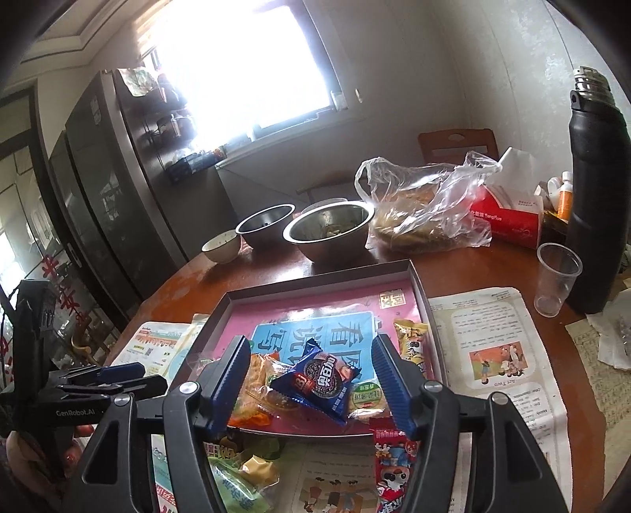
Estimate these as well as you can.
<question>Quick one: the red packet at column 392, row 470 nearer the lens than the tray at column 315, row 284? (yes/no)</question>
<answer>Yes.</answer>
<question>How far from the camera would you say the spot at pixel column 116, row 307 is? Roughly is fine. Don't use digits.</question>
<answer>One hundred thirty-four centimetres.</answer>
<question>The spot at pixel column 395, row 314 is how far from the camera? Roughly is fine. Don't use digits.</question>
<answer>Twenty-eight centimetres.</answer>
